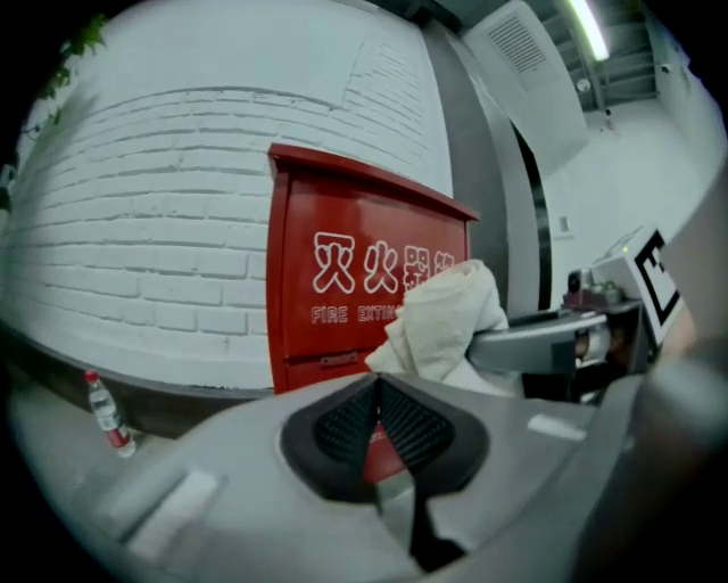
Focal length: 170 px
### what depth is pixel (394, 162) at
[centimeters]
Depth: 49.0 centimeters.

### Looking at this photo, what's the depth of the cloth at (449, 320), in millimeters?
That's 92 millimeters.

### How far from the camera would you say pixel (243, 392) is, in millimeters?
Around 309 millimeters.

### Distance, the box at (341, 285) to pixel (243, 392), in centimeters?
They're about 37.6 centimeters apart.

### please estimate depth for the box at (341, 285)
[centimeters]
Looks like 19.1 centimeters.

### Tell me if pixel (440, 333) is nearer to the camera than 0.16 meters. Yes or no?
yes

